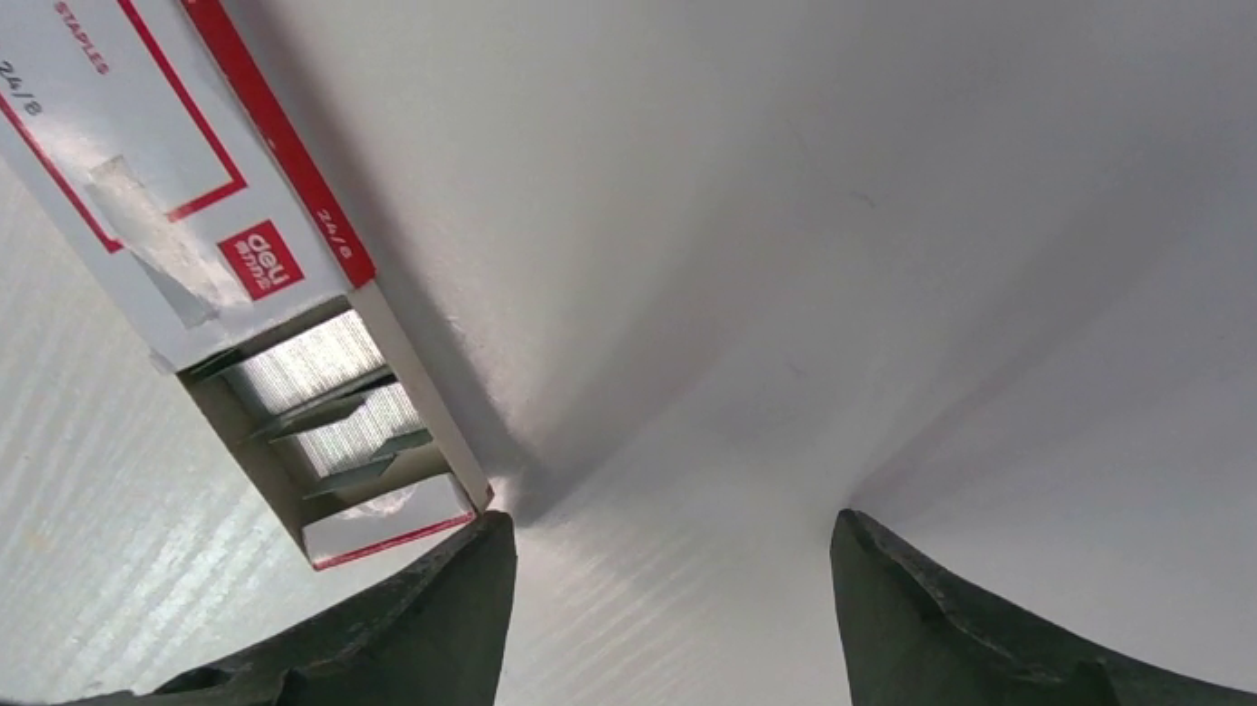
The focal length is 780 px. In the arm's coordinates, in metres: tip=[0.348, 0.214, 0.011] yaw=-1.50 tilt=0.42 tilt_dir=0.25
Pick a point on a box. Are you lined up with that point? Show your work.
Box: at (116, 95)
Where the gripper would land: (671, 520)
Offset right in the picture ~ -0.078 m
Offset up in the picture ~ 0.076 m
Picture right, in the arm's axes = (cos(yaw), sin(yaw)) = (cos(-1.50), sin(-1.50)) = (0.071, -0.997)
Picture up, in the arm's axes = (-sin(yaw), cos(yaw)) = (0.997, 0.071)
Move = offset right * picture right + offset up * picture up = -0.078 * (0.071, -0.997) + 0.076 * (0.997, 0.071) = (0.070, 0.083) m
New position = tip + move = (0.348, 0.214) + (0.070, 0.083) = (0.418, 0.297) m
Distance to move = sqrt(0.070**2 + 0.083**2) = 0.109 m
Lined up (within 0.02 m)? 0.109 >= 0.02, so no
